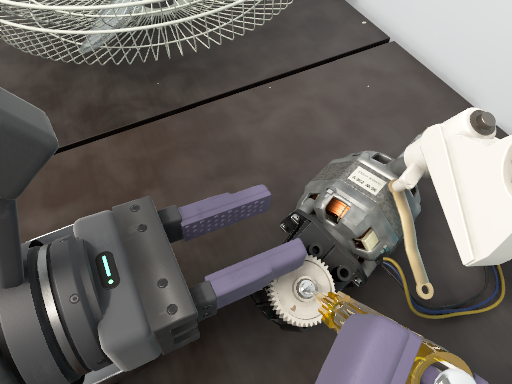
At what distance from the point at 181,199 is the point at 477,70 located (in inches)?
13.24

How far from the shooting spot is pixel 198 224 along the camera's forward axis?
19.8cm

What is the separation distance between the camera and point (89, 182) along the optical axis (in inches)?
13.90

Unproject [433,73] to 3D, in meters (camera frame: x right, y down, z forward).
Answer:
(0.208, -0.139, 0.421)

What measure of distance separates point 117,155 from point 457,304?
1.090 ft

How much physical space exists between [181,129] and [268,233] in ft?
0.52

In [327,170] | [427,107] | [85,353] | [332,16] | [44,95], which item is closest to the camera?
[85,353]

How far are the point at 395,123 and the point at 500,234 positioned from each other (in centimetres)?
23.1

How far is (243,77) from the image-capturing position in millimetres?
434

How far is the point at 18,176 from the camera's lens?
0.338ft

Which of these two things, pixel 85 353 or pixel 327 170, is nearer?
pixel 85 353

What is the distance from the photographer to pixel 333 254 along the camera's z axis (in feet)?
0.76

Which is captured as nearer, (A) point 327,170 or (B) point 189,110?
(A) point 327,170

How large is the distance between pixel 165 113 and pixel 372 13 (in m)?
0.32

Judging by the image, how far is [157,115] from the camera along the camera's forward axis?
1.326 feet

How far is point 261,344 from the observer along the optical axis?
25.9 cm

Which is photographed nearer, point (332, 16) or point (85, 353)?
point (85, 353)

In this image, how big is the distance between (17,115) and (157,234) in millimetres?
89

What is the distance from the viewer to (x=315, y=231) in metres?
0.23

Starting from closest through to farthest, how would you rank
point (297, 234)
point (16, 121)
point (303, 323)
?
point (16, 121), point (303, 323), point (297, 234)

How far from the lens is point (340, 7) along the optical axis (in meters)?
0.51

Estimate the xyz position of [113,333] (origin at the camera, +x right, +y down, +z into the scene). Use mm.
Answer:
(-57, 57, 145)

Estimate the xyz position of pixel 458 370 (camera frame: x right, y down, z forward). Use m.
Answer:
(0.038, 0.034, 0.068)
